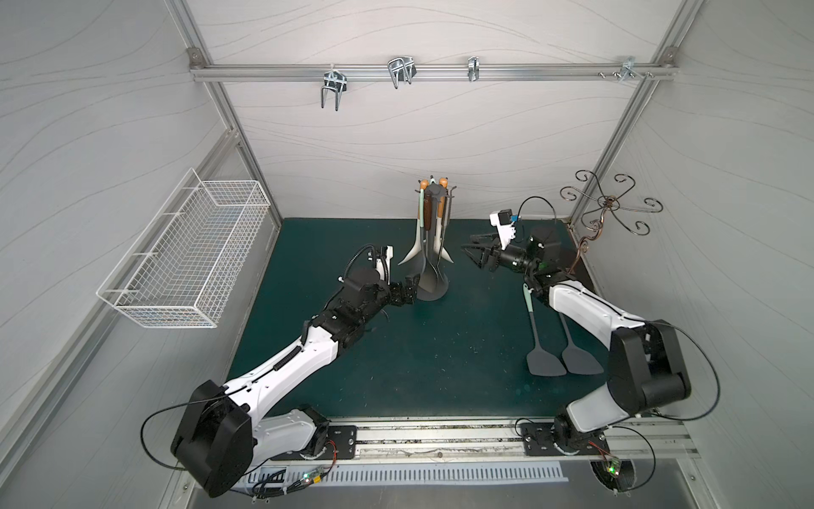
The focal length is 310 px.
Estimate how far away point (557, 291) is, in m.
0.63
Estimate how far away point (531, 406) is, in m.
0.80
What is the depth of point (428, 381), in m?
0.85
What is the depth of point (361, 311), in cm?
60.3
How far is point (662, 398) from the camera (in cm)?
45.2
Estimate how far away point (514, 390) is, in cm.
83.2
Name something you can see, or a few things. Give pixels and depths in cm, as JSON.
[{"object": "grey spatula mint handle", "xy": [540, 363], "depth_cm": 85.2}, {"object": "copper mug tree stand", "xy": [598, 212], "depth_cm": 86.2}, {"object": "steel turner wood handle", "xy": [431, 191], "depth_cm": 73.7}]
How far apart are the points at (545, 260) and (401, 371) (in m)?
0.49
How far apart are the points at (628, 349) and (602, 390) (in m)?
0.14
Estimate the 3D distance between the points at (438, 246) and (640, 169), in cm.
63.8
